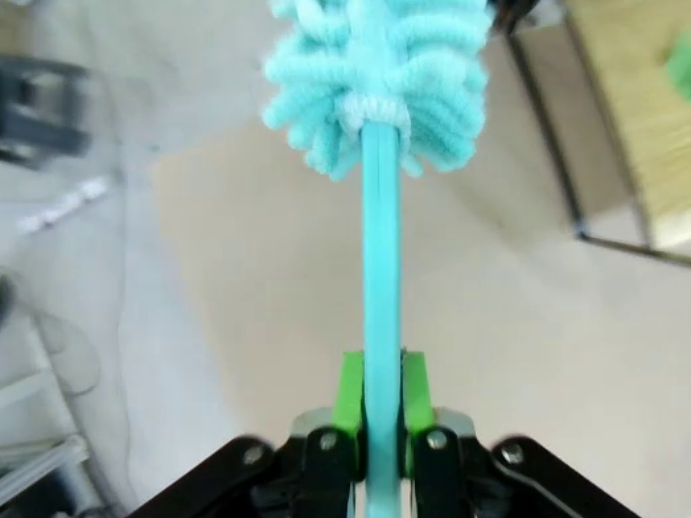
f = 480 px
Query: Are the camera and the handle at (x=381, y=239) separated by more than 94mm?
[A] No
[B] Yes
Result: B
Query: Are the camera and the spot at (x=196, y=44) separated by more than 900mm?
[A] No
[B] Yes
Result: B
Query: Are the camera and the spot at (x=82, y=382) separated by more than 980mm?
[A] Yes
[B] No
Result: A
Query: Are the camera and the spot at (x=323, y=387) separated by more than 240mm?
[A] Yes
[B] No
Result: A
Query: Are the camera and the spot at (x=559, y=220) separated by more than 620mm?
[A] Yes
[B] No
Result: B
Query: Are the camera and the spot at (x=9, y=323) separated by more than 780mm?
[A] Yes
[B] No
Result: A
